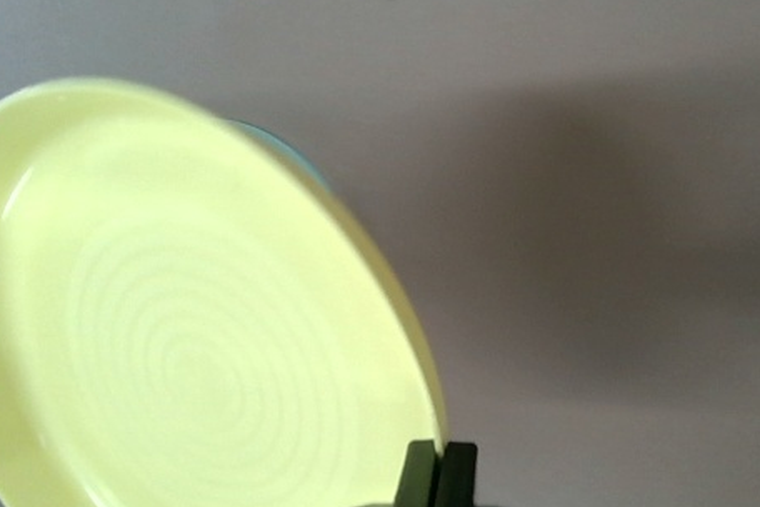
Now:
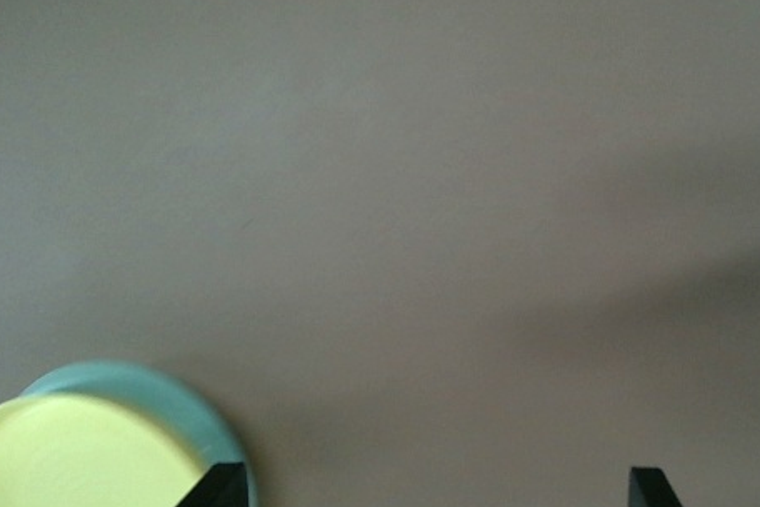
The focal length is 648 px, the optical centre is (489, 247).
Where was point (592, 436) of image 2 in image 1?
[696, 290]
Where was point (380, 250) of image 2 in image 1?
[515, 52]
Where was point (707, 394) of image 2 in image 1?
out of view
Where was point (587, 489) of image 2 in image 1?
[676, 340]
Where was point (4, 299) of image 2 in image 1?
[136, 43]
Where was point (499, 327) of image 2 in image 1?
[624, 158]
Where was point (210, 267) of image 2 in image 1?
[336, 42]
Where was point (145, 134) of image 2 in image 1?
out of view
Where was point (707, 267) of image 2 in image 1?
out of view
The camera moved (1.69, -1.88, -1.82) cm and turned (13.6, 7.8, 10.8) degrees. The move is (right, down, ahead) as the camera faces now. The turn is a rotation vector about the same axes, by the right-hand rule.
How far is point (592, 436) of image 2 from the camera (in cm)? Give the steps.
In image 1: (696, 290)
Lens distortion: small
Without the rotation = (696, 290) rotated by (-13.6, -7.8, -10.8) degrees = (627, 413)
Parallax in x = 627 - 592 = 35 px
Pixels from centre = 627 - 489 = 138 px
Depth = (focal length · move right - pixels from centre · move ahead) / parallax = (648 · 1.69 - 138 · (-1.82)) / 35 = (1095.12 - (-251.16)) / 35 = 1346.28 / 35 = 38.5 cm
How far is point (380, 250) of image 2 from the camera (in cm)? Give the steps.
In image 1: (515, 52)
Lens distortion: small
Without the rotation = (515, 52) rotated by (-13.6, -7.8, -10.8) degrees = (406, 217)
Parallax in y = 217 - 250 = -33 px
Pixels from centre = 217 - 247 = -30 px
Depth = (focal length · move down - pixels from centre · move ahead) / parallax = (648 · (-1.88) - (-30) · (-1.82)) / (-33) = (-1218.24 - 54.6) / (-33) = -1272.84 / (-33) = 38.6 cm
